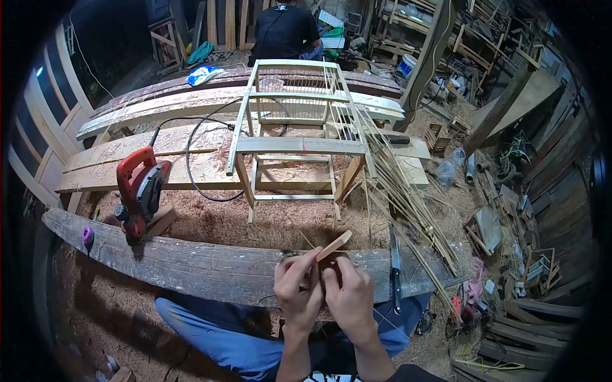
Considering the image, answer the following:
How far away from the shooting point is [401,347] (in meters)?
0.363

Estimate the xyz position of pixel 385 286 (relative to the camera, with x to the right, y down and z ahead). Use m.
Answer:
(0.179, 0.211, 0.387)

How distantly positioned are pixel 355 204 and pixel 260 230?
0.529 meters

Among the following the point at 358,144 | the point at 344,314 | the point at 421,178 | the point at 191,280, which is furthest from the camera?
the point at 421,178

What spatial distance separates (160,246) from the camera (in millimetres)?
372

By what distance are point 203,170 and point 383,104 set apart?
0.740 metres

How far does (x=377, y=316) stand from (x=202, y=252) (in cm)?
49.7

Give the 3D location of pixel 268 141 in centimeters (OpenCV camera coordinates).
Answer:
(-5.9, -8.1, 28.9)

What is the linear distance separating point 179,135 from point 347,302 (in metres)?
0.694

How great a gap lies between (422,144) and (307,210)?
604 mm

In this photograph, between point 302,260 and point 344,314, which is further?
point 302,260

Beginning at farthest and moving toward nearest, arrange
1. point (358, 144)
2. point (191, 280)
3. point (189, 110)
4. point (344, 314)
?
point (189, 110) → point (191, 280) → point (358, 144) → point (344, 314)

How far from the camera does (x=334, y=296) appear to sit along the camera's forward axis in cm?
25.3

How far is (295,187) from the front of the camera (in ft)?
3.150

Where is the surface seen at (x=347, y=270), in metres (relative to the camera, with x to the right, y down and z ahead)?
(0.056, 0.105, 0.252)

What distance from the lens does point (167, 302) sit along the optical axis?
0.328 m

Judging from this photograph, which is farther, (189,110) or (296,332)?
(189,110)

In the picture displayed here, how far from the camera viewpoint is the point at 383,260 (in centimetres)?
42.0

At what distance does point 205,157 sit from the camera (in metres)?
0.532

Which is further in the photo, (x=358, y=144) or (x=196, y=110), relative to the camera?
(x=196, y=110)

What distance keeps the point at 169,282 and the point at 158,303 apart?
0.272 ft

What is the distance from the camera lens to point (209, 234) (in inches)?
30.65

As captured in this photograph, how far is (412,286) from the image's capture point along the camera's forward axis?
388 millimetres
